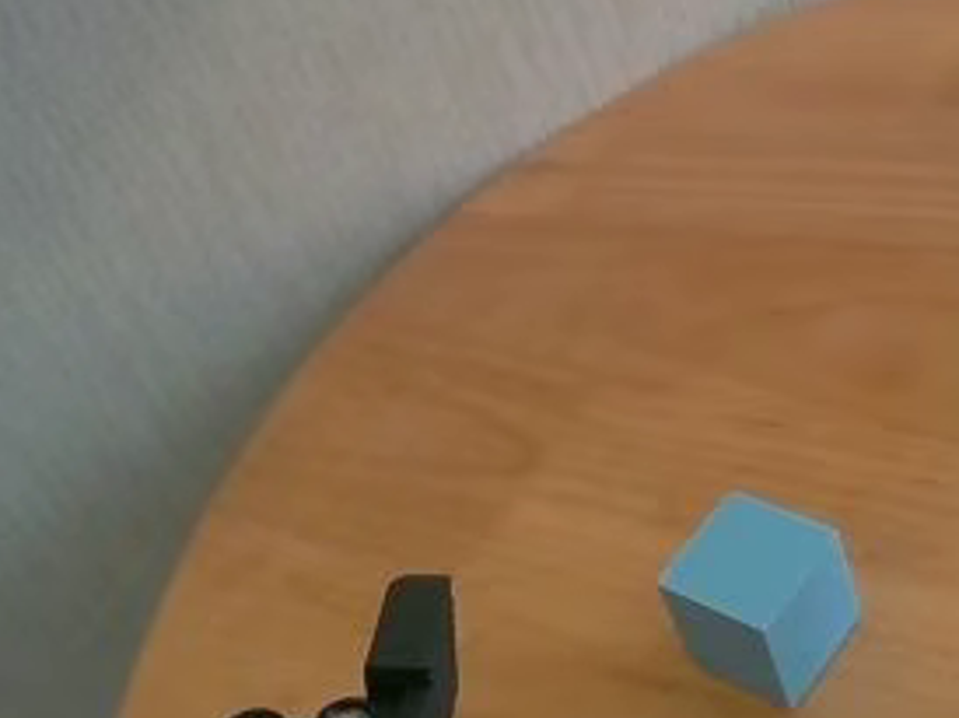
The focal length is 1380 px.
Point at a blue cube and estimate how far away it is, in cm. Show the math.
Position in the image: (764, 600)
Edge pixels: (684, 548), (843, 643)
Span in pixels = sqrt((843 - 684)**2 + (643 - 548)**2) = 185 px
Physical span ~ 4.2 cm
Distance from the camera = focal length * physical span / span in pixels = 1380 * 4.2 / 185 = 31.3 cm
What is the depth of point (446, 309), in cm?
47.1
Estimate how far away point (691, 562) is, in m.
0.308
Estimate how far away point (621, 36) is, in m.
0.546
